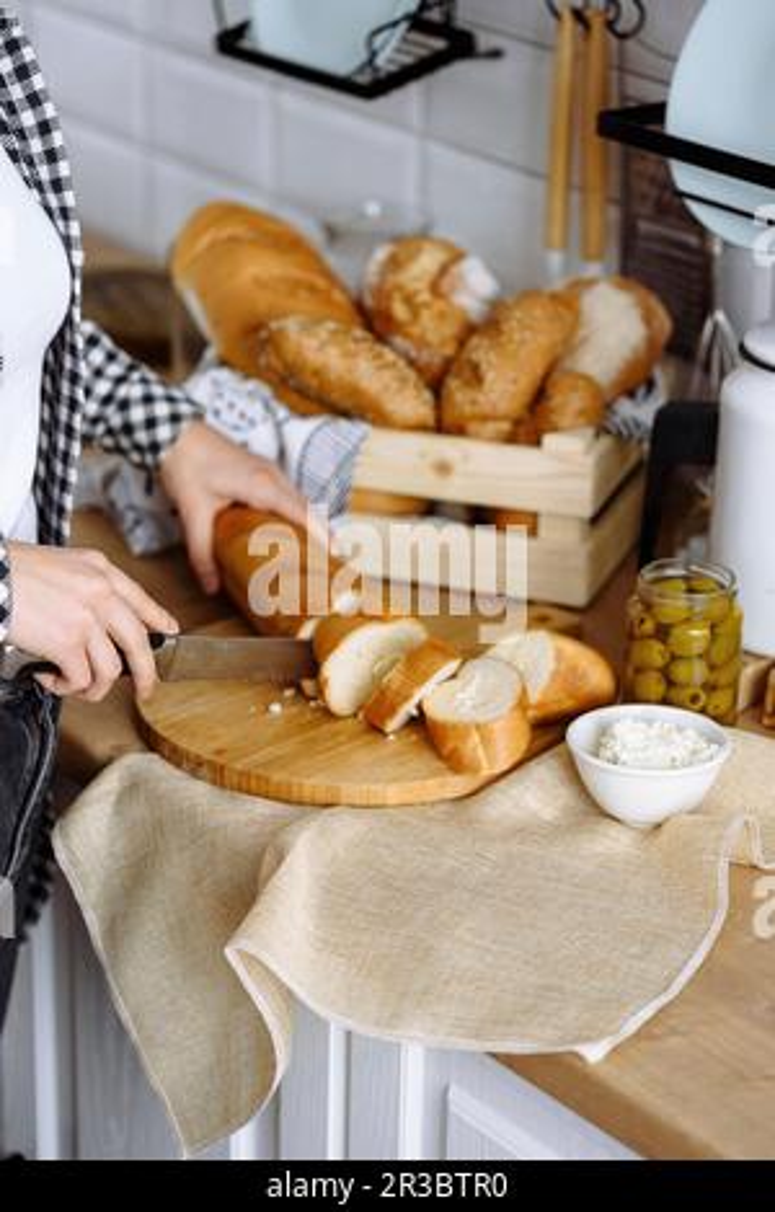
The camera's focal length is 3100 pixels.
* **the white bowl - width:** 0.1 meters
* **the glass jar of olives_width:** 0.1 meters
* **the bread slice @ x=559, y=675 distance from lens:** 2.5 meters
